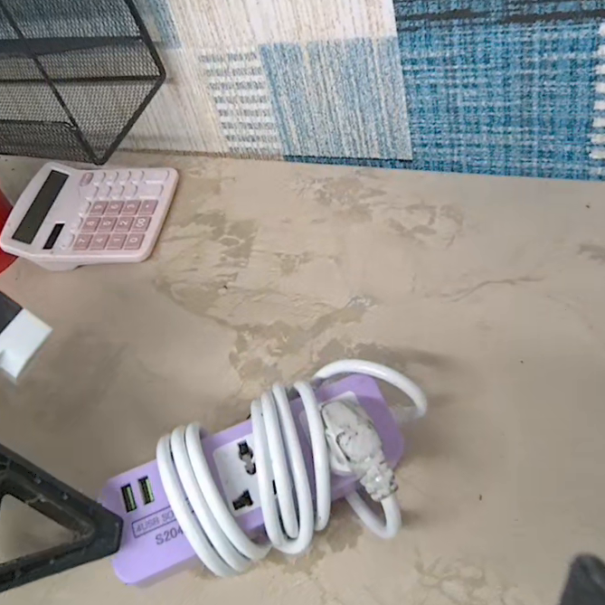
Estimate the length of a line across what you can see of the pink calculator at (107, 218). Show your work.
Actual size ≈ 15.3 cm
Edges: (11, 214), (163, 221)
Apparent size = sqrt((163 - 11)^2 + (221 - 214)^2) = 152 px
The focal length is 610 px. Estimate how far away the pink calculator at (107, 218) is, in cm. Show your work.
Depth = focal length * actual size / apparent size = 610 * 15.3 / 152 = 61.4 cm
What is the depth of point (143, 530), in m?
0.31
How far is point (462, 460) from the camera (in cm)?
34.7
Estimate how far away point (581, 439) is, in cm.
33.6
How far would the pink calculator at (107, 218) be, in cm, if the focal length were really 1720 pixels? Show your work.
Depth = focal length * actual size / apparent size = 1720 * 15.3 / 152 = 173.1 cm
